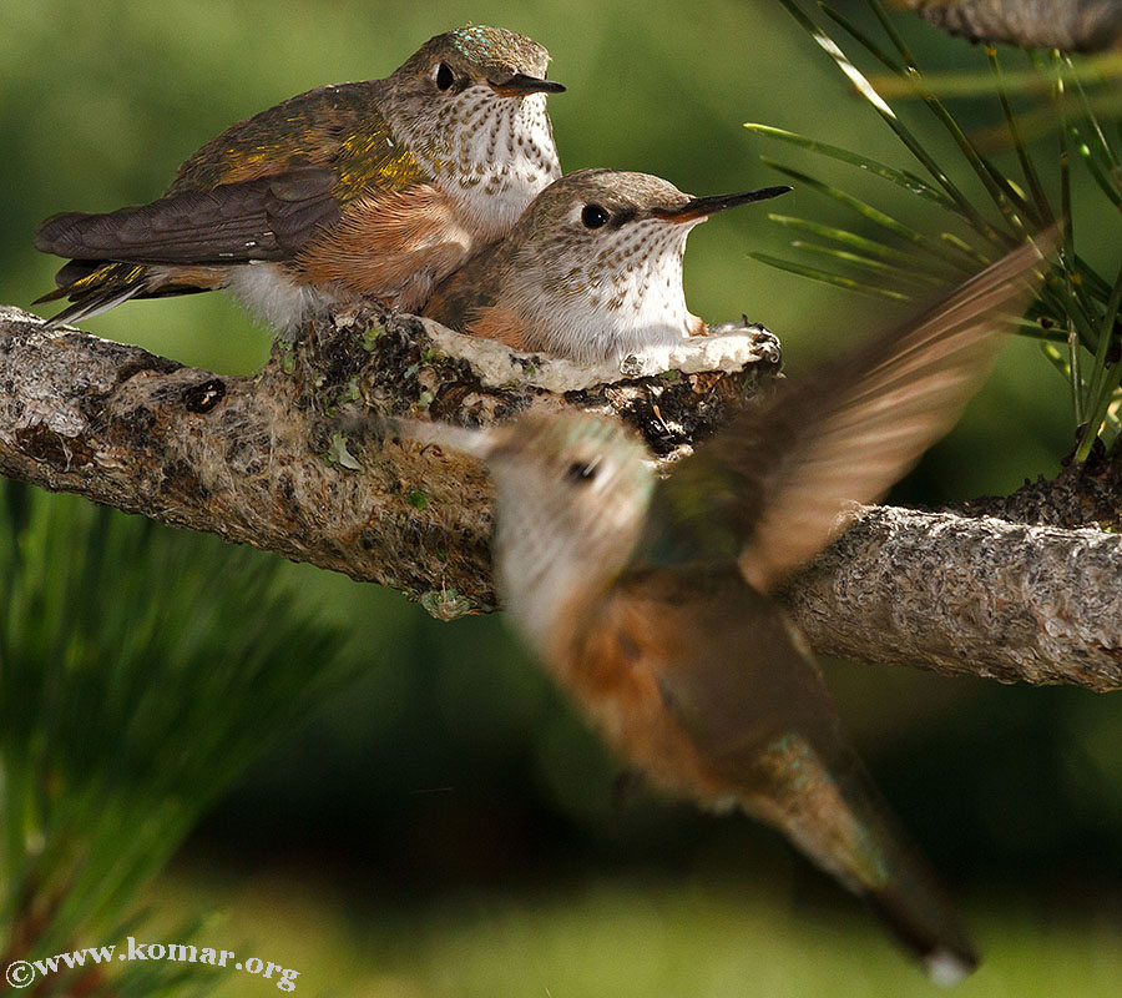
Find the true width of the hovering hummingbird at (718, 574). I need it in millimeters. 47 millimeters
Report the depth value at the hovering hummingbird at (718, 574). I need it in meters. 0.232 meters
